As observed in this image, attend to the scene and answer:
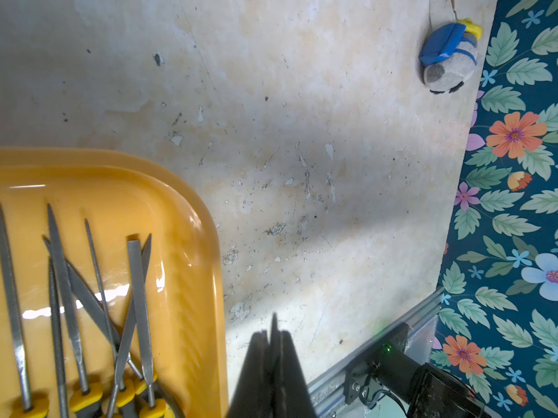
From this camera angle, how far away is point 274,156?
220mm

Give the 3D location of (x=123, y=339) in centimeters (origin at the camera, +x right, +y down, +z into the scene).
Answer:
(-11.0, 8.6, 16.4)

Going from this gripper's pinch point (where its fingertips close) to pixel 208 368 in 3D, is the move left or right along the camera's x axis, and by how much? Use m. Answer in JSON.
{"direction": "left", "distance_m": 0.047}

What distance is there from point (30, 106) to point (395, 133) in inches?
14.65

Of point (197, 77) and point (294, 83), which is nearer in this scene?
point (197, 77)

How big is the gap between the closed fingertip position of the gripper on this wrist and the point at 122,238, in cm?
12.5

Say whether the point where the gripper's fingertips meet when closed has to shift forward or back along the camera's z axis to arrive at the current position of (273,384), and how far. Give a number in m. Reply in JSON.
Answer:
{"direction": "back", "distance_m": 0.029}

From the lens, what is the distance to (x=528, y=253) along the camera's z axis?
50.2 centimetres

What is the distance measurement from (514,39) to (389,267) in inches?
20.71

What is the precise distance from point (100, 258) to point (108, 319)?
0.135ft

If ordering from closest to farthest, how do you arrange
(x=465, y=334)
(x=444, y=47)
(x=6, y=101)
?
(x=6, y=101)
(x=444, y=47)
(x=465, y=334)

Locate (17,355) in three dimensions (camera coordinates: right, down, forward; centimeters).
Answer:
(-15.2, 8.0, 13.3)

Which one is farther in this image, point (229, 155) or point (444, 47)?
point (444, 47)

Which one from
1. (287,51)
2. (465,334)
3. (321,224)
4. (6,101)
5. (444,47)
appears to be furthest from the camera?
(465,334)

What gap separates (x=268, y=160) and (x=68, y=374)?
0.204 meters

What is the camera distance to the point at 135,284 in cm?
16.2

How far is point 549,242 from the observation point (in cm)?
47.8

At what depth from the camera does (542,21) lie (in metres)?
0.461

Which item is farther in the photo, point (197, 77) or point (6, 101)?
point (197, 77)

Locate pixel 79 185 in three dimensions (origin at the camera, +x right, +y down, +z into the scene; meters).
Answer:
(-0.119, -0.013, 0.137)

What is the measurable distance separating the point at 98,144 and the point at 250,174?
0.108 metres

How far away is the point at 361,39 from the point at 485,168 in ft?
1.595

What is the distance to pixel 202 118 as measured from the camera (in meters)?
0.175

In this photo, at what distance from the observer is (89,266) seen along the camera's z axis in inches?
5.82

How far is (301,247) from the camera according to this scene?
263mm

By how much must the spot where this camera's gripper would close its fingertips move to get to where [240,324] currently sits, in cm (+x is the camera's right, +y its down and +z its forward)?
(-3.7, 5.6, 13.5)

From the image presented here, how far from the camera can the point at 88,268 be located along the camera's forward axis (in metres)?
0.147
